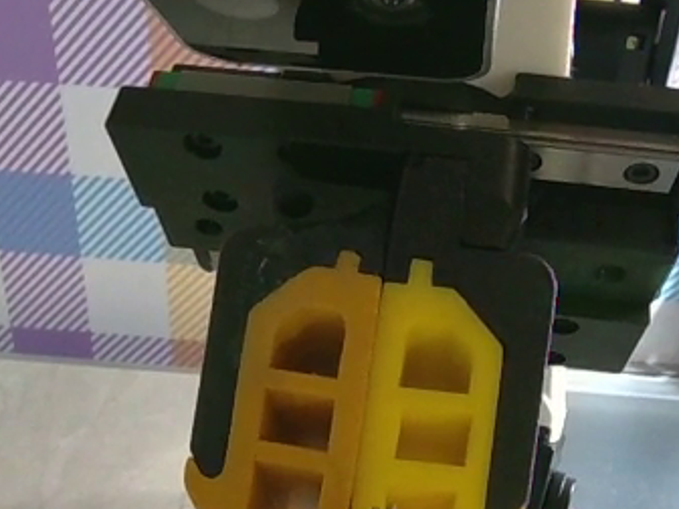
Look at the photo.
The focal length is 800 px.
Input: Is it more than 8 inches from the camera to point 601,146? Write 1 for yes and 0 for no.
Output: 0
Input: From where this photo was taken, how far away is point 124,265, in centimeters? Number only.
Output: 82.4
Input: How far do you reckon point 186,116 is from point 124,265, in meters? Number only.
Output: 0.715
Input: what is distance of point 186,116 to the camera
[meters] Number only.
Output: 0.136
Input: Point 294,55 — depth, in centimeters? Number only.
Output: 12.5
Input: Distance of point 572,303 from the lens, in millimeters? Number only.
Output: 158
